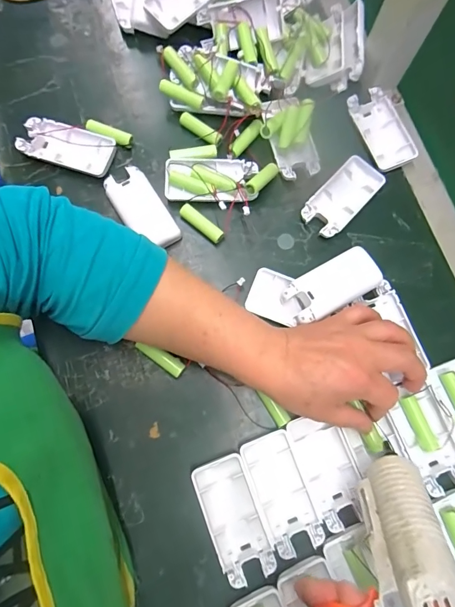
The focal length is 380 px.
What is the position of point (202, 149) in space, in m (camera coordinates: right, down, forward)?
(-0.026, -0.160, 0.389)

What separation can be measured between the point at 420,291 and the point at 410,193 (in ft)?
0.34

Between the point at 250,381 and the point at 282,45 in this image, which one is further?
the point at 282,45

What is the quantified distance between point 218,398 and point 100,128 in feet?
0.99

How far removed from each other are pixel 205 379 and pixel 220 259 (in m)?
0.12

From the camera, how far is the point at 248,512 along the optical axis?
334 millimetres

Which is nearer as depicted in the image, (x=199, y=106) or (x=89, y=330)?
(x=89, y=330)

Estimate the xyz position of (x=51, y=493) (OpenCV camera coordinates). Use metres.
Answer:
(-0.099, 0.106, 0.220)

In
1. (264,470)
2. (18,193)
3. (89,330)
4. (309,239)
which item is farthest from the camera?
(309,239)

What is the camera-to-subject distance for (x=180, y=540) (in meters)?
0.33

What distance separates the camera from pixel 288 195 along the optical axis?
0.39 meters

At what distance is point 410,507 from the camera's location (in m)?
0.26

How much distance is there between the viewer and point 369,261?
35.7cm

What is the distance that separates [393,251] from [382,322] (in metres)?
0.11

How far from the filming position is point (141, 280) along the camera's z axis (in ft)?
0.96

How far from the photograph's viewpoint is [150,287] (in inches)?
11.65

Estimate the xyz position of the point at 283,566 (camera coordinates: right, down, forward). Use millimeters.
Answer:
(47, 221, 328)

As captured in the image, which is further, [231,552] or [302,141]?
[302,141]

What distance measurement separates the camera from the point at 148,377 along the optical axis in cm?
36.0

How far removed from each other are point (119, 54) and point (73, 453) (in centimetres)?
42.3

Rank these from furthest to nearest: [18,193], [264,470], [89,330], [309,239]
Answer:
[309,239]
[264,470]
[89,330]
[18,193]

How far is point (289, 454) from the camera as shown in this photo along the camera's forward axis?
0.35 meters

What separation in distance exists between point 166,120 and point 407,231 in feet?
0.94
